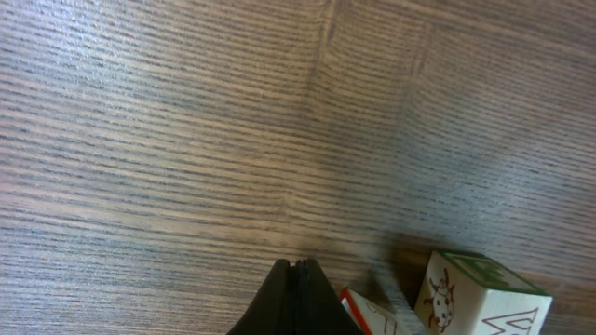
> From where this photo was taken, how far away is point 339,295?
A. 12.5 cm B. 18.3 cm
A
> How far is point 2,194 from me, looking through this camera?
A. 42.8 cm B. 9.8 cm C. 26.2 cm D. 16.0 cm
B
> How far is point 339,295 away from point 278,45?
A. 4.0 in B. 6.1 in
A
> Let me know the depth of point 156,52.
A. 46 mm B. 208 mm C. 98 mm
C
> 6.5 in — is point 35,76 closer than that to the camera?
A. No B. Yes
B
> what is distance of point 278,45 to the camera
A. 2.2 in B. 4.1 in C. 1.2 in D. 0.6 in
B
